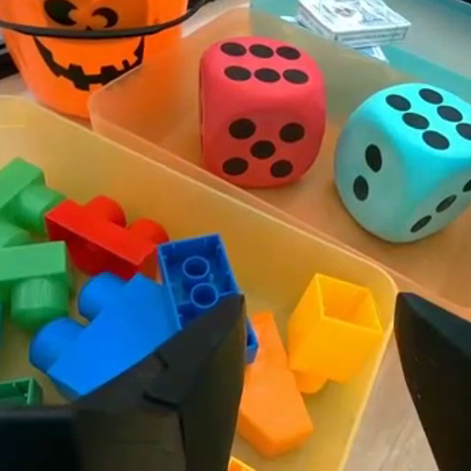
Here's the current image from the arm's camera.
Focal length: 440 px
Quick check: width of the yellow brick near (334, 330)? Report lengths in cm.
4.6 centimeters
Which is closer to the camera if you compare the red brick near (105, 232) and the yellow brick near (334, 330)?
The yellow brick
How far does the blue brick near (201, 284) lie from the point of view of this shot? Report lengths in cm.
21.0 centimeters
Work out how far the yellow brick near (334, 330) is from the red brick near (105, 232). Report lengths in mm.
137 millimeters
